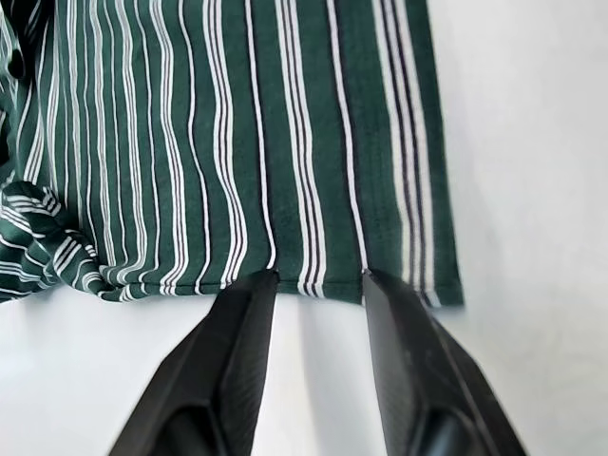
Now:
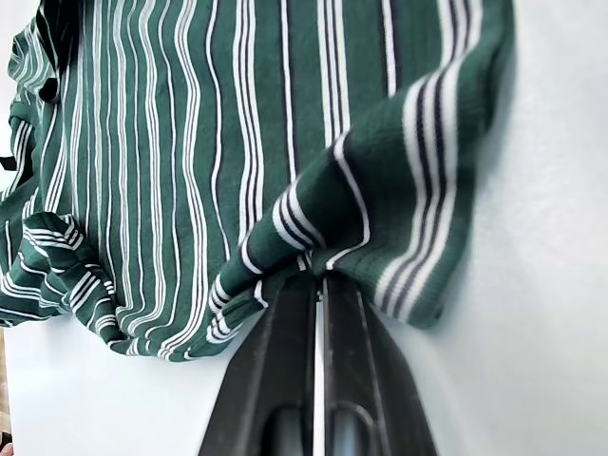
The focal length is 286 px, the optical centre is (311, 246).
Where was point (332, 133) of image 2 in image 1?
[297, 151]
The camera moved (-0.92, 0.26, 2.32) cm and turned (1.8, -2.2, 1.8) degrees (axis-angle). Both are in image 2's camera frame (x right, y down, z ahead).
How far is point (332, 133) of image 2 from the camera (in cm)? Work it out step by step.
Match in image 1: (297, 151)
Lens distortion: small
With the camera's turn undone = (297, 151) rotated by (-1.8, 2.2, -1.8) degrees = (305, 161)
Shift in y = 161 - 133 = 28 px
Pixels from centre = 161 - 246 = -85 px
Depth = (focal length * move down - pixels from centre * move ahead) / shift = (286 * 0.26 - (-85) * 2.32) / 28 = (74.36 - (-197.2)) / 28 = 271.56 / 28 = 9.7 cm
